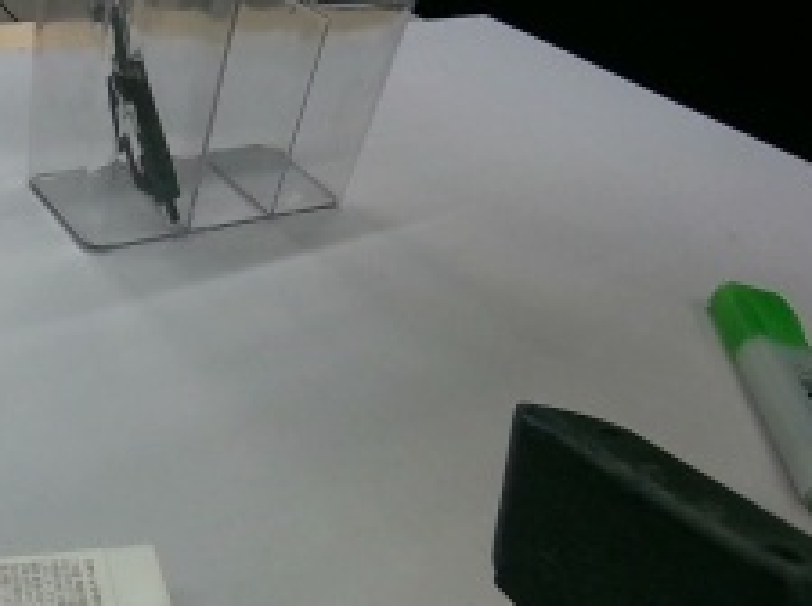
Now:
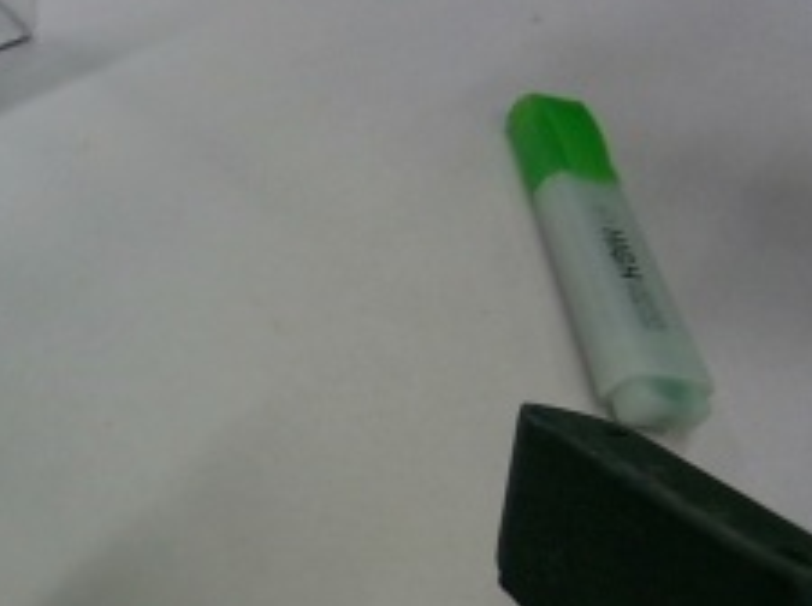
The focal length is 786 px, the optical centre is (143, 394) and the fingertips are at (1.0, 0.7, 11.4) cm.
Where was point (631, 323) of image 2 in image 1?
out of view
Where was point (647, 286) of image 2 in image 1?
out of view
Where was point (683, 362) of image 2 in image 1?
out of view
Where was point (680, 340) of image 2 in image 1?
out of view
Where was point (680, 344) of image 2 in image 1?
out of view
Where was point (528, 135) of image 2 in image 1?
[729, 310]
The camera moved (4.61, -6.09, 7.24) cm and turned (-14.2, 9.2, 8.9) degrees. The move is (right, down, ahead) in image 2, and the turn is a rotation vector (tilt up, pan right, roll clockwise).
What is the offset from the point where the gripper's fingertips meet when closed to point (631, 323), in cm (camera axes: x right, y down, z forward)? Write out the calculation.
In image 1: out of view, so can't triangulate
Depth by eye ≈ 19.2 cm
Right of the camera = (x - centre x) · depth / focal length = (631 - 143) · 19.2 / 786 = 11.9 cm
Down from the camera = (y - centre y) · depth / focal length = (323 - 394) · 19.2 / 786 = -1.7 cm
From the fingertips = (right, down, depth) - fingertips = (11.9, -1.7, 19.2) - (1.0, 0.7, 11.4) = (10.9, -2.4, 7.8) cm
Is that point where the fingertips would close? no
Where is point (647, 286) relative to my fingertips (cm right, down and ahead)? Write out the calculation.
In image 1: out of view, so can't triangulate
Depth by eye ≈ 20.1 cm
Right of the camera = (x - centre x) · depth / focal length = (647 - 143) · 20.1 / 786 = 12.9 cm
Down from the camera = (y - centre y) · depth / focal length = (286 - 394) · 20.1 / 786 = -2.8 cm
From the fingertips = (right, down, depth) - fingertips = (12.9, -2.8, 20.1) - (1.0, 0.7, 11.4) = (11.9, -3.5, 8.7) cm
Is that point where the fingertips would close? no
